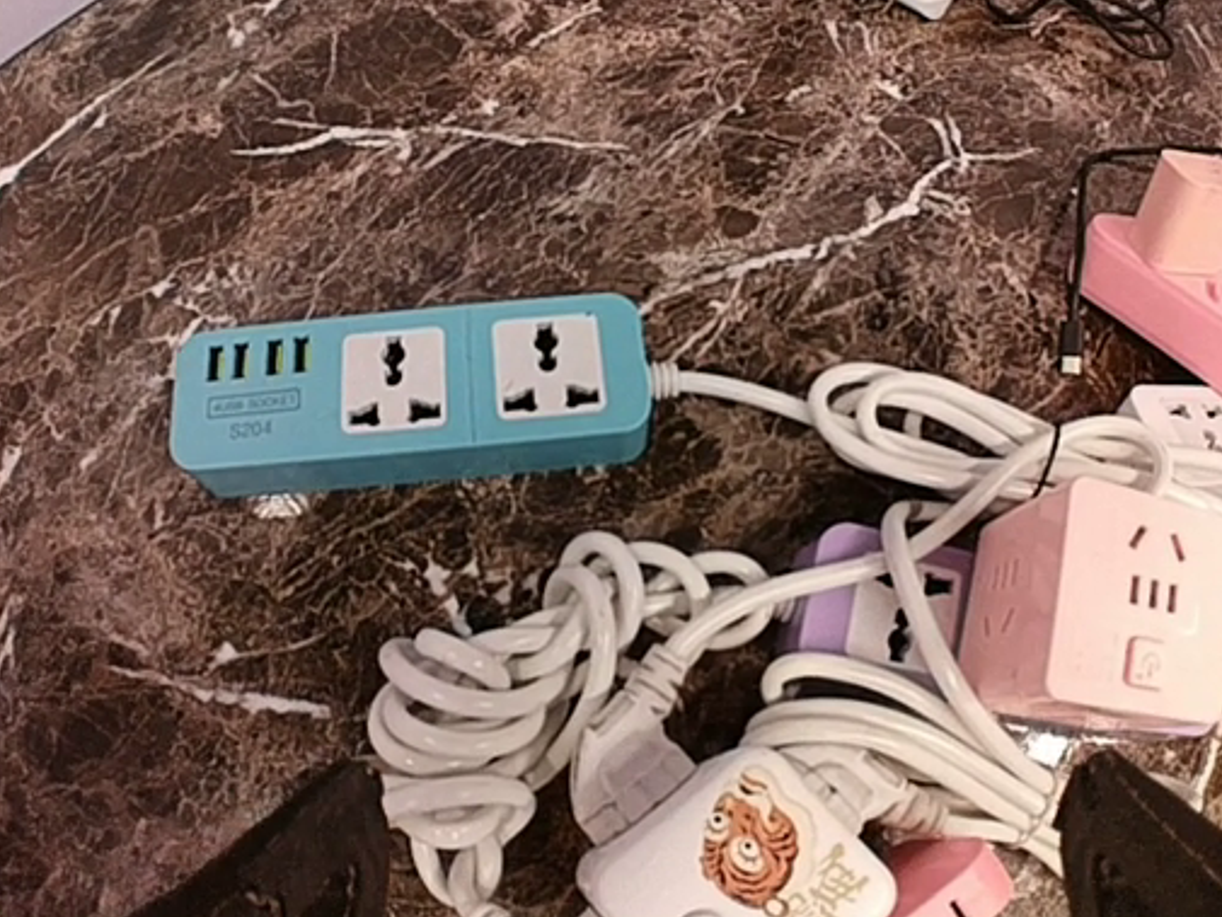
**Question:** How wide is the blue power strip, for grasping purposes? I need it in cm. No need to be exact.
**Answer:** The blue power strip: about 5 cm.

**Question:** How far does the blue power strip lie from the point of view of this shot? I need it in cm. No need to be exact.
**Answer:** Somewhere near 25 cm.

